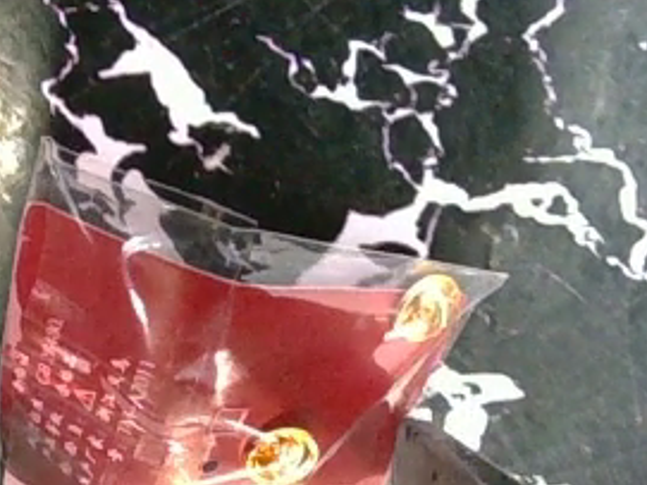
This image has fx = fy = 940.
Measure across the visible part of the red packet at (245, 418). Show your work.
Actual span ≈ 5.9 cm
Edges: (1, 346), (392, 461)
Span in the image = √((392 − 1)² + (461 − 346)²) = 408 px
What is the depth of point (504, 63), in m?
0.124
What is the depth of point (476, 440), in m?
0.158
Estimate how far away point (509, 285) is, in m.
0.141
